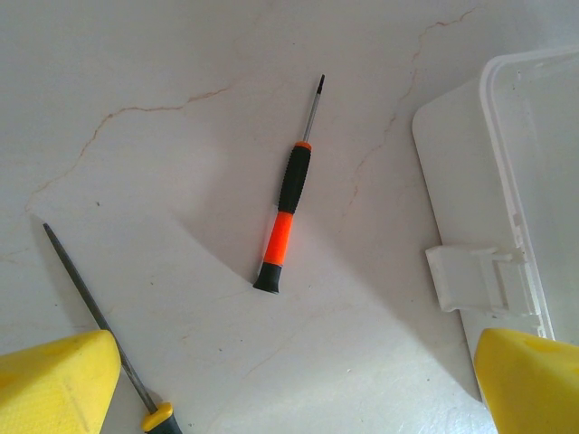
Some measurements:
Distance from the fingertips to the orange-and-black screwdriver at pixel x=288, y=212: 0.128 m.
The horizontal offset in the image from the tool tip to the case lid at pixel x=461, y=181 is 0.109 m to the right.
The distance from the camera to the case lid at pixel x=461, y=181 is 0.230 m.
